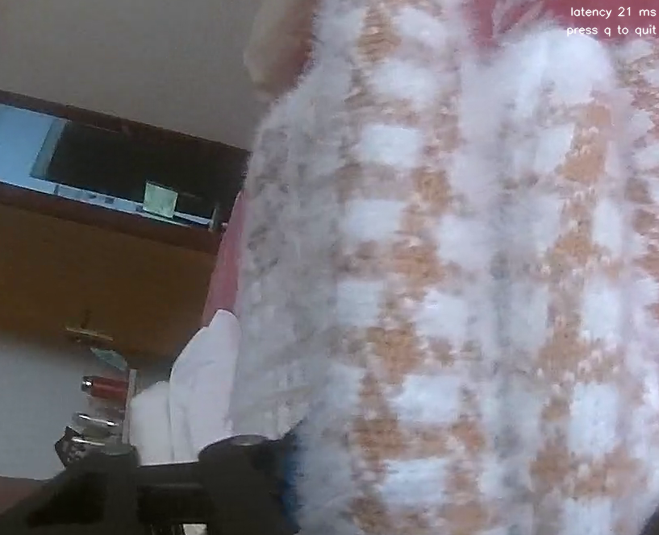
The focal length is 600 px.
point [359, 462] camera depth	3 in
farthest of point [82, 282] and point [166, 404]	Point [82, 282]
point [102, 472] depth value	3 in
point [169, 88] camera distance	83 in
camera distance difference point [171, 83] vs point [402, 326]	79 in
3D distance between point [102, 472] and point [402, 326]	2 in
